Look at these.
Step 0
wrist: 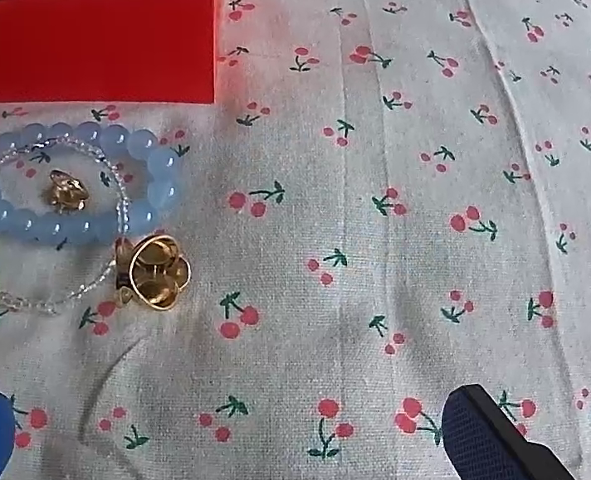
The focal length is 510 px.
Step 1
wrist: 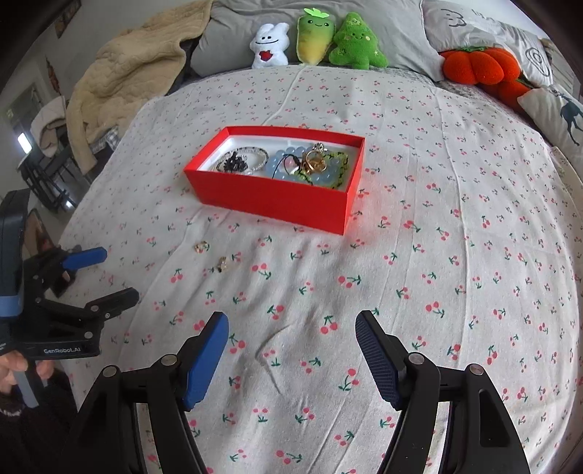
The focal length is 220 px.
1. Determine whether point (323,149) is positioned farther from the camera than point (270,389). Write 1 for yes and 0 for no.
1
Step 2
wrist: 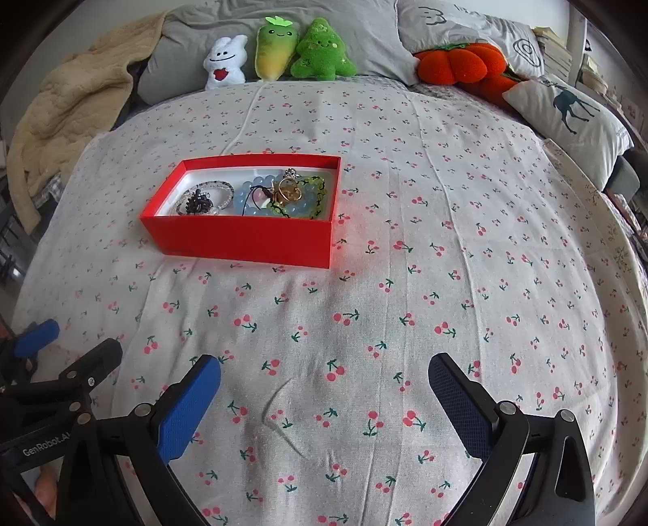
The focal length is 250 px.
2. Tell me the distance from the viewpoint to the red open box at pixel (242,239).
0.191 m
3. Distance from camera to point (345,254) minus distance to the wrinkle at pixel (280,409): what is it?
0.072 m
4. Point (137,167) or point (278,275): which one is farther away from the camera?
point (137,167)
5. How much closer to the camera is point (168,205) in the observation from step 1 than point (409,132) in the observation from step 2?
0.078 m
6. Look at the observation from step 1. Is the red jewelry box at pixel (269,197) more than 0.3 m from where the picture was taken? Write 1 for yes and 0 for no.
0
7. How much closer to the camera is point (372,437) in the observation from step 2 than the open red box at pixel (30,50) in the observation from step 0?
0.026 m
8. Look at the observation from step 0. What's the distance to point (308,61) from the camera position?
0.210 m
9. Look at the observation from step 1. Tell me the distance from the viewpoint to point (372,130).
0.288 m
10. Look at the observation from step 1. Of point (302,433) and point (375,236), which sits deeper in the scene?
point (375,236)
